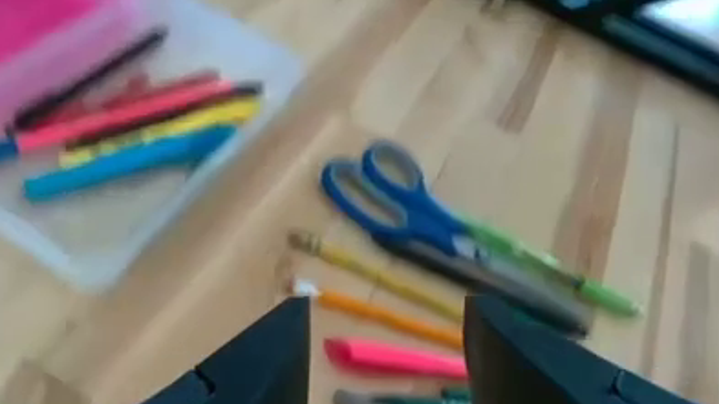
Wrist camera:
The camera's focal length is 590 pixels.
### What depth does the camera see pixel (x=670, y=94) at? Reply in plain English.
Its depth is about 60.6 centimeters.

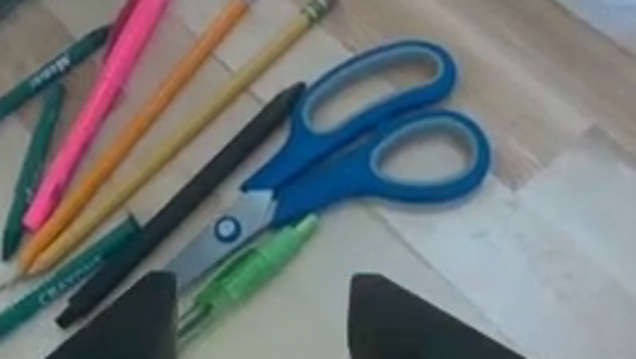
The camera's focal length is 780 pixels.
### What depth does the camera see pixel (x=44, y=316) at? Reply in plain English.
Its depth is about 31.2 centimeters.

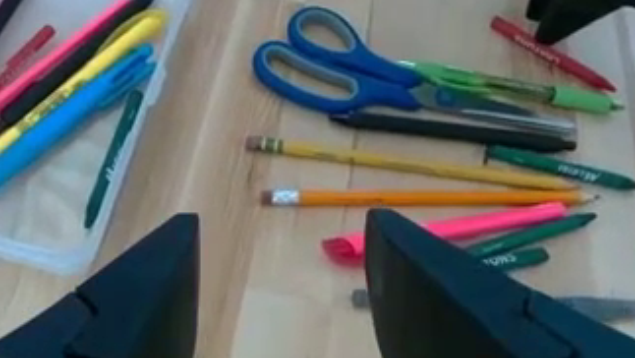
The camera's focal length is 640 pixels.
### What depth does the camera see pixel (x=91, y=240) at? Reply in plain English.
Its depth is about 29.5 centimeters.

